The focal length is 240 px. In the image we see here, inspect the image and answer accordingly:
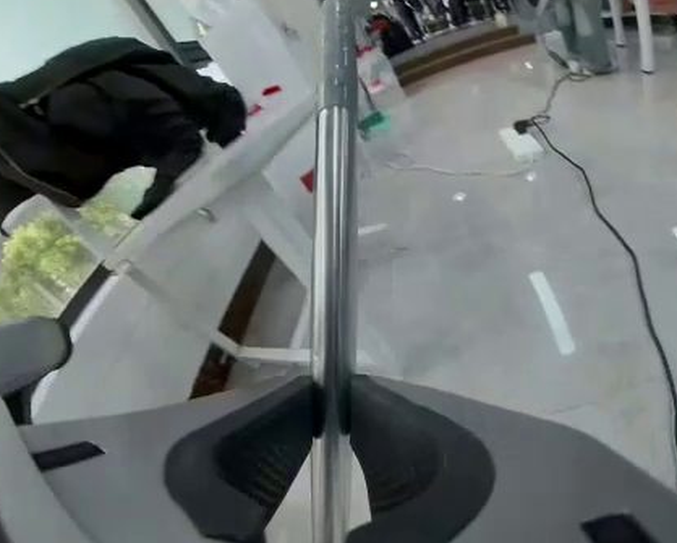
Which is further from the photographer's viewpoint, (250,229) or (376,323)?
(250,229)

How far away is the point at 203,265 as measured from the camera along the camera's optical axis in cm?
63.9

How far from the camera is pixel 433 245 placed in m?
0.566

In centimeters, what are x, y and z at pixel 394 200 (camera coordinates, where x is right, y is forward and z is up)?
(18.5, 77.3, 23.4)

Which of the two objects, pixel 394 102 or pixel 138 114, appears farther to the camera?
pixel 394 102

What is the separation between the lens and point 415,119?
120.4cm

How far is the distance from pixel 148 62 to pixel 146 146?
216 millimetres

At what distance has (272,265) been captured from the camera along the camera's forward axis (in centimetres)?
88.5

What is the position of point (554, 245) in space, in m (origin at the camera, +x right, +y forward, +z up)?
(0.431, 0.393, 0.045)

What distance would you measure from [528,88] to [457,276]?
1237 mm

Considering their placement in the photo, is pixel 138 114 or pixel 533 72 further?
pixel 533 72

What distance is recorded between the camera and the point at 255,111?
616mm

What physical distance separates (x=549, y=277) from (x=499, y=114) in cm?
87.0

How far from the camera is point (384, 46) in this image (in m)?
2.312

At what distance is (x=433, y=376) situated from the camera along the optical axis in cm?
38.5

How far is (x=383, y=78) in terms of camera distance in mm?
1556

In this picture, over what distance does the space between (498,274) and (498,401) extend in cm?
23.6

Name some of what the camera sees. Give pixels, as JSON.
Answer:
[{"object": "broom handle", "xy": [334, 171]}]
